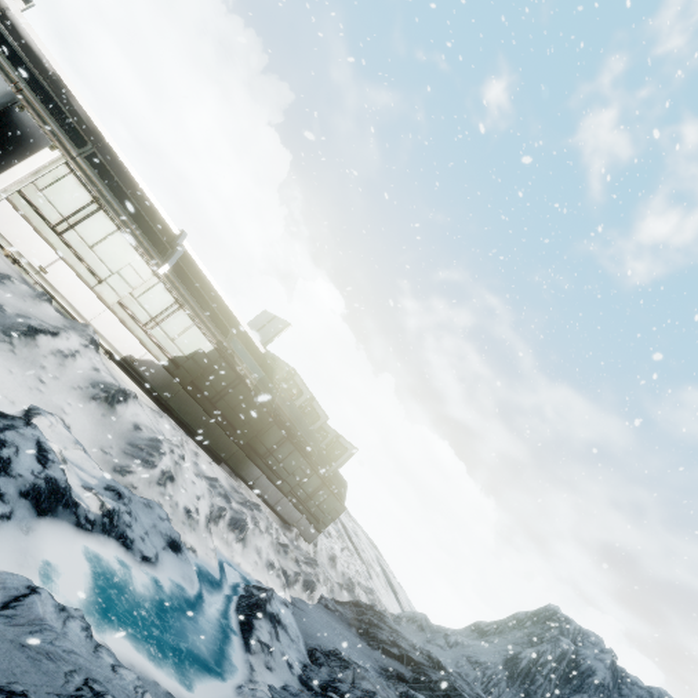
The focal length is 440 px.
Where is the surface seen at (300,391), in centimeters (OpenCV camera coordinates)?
(-235, 208, 2084)

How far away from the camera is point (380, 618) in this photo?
59.5 feet

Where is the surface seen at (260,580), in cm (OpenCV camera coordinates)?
(-275, 713, 1304)

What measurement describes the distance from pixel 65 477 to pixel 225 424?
1063cm

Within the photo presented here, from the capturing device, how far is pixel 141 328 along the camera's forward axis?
1441 centimetres

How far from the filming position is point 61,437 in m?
8.12

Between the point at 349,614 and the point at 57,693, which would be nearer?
the point at 57,693

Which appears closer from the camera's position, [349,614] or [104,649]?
[104,649]

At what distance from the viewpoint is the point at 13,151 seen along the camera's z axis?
11756 mm

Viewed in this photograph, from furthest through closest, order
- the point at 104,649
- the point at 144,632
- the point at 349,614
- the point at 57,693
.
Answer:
the point at 349,614, the point at 144,632, the point at 104,649, the point at 57,693

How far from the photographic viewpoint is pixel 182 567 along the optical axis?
28.1 ft

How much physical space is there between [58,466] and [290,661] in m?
6.51

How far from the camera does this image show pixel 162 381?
15.2 m

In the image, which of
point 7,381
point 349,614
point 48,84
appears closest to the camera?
point 7,381

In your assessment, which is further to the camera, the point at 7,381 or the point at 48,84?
the point at 48,84

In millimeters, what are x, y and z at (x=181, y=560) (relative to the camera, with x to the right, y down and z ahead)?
(-3441, 4358, 8721)

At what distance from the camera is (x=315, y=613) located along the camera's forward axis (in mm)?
14744

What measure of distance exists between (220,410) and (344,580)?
45.9ft

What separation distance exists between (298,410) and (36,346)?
36.1ft

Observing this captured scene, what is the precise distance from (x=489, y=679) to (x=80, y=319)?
97.9ft

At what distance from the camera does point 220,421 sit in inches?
662

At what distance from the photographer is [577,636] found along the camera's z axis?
29835mm

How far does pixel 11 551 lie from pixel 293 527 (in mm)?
16738
